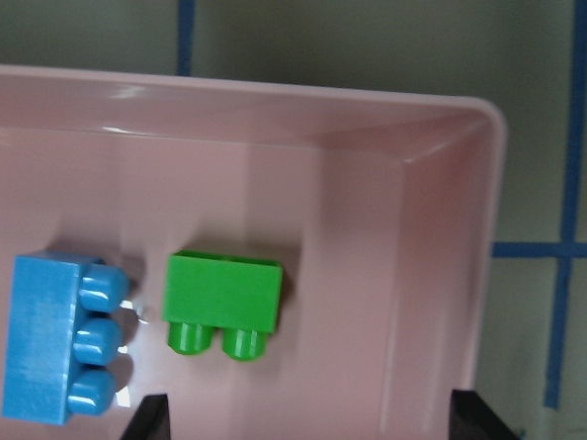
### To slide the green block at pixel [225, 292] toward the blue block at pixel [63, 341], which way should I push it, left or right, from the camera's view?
left

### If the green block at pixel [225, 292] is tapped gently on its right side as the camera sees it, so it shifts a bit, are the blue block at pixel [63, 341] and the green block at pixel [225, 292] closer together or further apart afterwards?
closer together

